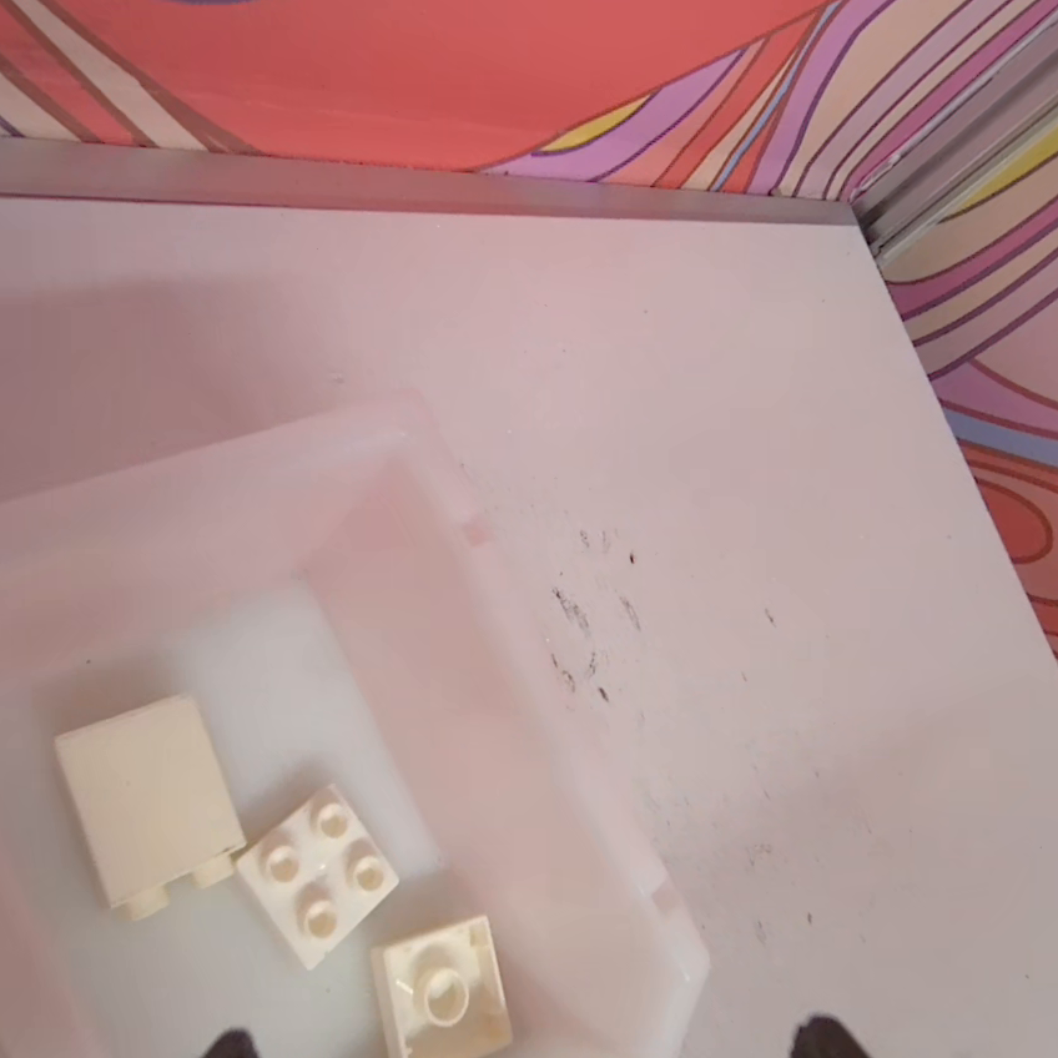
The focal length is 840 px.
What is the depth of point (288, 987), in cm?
21.4
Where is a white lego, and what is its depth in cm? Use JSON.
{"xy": [439, 975], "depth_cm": 22.5}
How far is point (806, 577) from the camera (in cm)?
37.5
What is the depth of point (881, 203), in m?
0.532
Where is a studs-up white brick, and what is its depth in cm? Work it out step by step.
Position in the image: (315, 871)
Edges: (280, 825), (356, 925)
Span in pixels = √((356 - 280)² + (925 - 825)²) = 126 px
Real span ≈ 3.2 cm
Depth = focal length · real span / span in pixels = 840 · 3.2 / 126 = 21.3 cm
